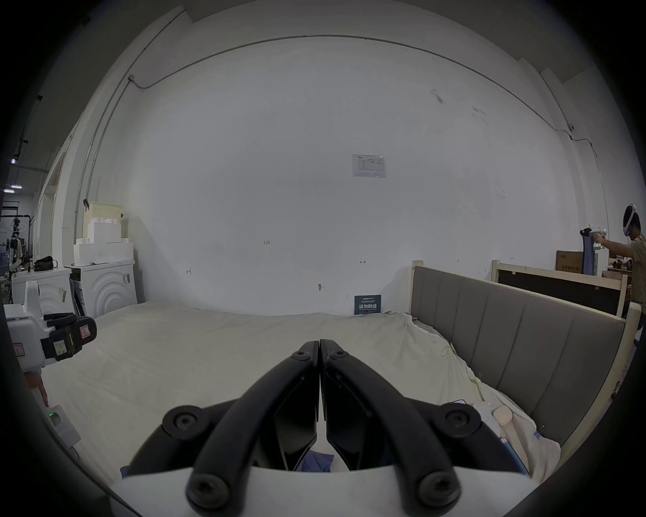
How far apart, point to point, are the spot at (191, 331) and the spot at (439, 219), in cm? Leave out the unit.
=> 166.7
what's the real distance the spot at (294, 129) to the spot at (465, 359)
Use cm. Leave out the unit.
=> 158.3
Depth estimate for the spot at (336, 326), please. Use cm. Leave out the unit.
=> 96.6
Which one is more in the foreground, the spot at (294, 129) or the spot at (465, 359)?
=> spot at (465, 359)
